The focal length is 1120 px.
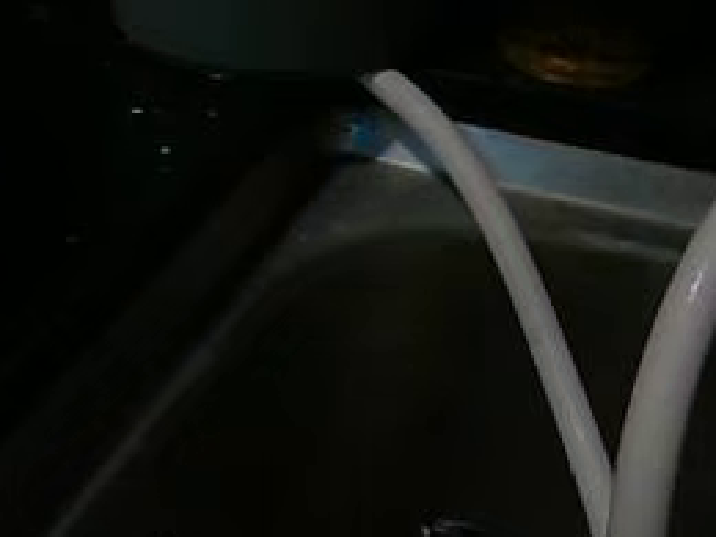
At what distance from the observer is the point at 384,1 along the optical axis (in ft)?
1.217

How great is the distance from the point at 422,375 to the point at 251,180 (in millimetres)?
89

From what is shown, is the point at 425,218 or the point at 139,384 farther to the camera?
the point at 425,218

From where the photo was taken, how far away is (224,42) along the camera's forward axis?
363mm

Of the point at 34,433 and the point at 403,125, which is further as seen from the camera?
the point at 403,125

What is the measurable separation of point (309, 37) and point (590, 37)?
94mm

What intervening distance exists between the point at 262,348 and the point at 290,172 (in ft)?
0.217

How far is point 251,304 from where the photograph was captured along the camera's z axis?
32.3cm

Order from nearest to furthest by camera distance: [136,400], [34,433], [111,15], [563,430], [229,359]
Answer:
[34,433], [136,400], [229,359], [563,430], [111,15]

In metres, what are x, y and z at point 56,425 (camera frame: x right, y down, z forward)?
(-0.068, 0.035, 0.243)

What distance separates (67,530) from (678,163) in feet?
0.767

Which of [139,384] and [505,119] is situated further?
[505,119]

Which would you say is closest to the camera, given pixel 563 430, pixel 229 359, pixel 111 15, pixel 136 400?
pixel 136 400

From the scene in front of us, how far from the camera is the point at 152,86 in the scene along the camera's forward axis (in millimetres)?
362

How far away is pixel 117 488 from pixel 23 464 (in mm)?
34

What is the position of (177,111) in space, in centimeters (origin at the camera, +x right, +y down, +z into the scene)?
(-5.7, -4.9, 34.9)

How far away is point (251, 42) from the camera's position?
36.3 centimetres

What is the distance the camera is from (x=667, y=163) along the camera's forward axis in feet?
1.241

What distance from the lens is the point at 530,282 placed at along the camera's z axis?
0.360 m

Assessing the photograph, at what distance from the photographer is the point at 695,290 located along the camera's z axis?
0.221 metres

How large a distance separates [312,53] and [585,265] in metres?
0.111

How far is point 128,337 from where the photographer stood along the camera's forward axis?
27.3 centimetres

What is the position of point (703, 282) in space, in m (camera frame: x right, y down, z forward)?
(0.064, 0.003, 0.221)
